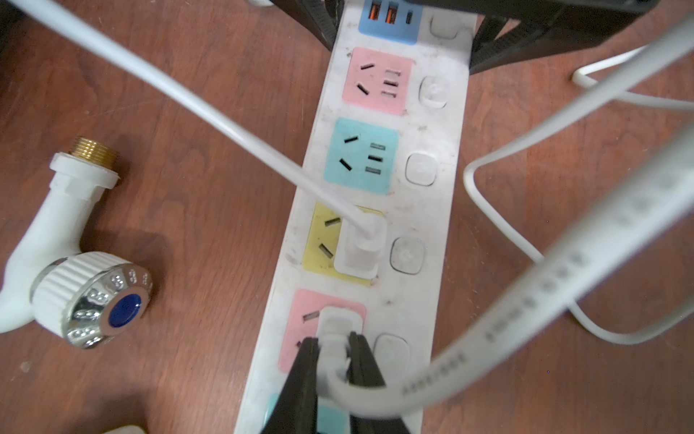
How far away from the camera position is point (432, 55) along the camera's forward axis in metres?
0.124

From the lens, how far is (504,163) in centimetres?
15.7

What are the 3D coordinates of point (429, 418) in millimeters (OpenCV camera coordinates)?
(48, 101, 129)

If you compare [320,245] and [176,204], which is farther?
[176,204]

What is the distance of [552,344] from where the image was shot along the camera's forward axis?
13.7 cm

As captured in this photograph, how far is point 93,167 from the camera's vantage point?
13.2cm

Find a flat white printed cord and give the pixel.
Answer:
[564,270]

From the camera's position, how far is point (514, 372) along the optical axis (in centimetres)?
13.4

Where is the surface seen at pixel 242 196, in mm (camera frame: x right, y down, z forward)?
(-60, -11, 150)

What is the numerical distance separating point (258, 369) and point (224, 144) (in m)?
0.122

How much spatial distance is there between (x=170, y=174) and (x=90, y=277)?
6.6 centimetres

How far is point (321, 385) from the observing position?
0.248 ft

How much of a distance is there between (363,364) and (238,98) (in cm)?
16.3

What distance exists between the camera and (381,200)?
11.3cm

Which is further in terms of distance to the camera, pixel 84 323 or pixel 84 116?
pixel 84 116

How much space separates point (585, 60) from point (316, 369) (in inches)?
9.96

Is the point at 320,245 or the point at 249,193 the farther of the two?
the point at 249,193

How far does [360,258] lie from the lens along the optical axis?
0.317ft
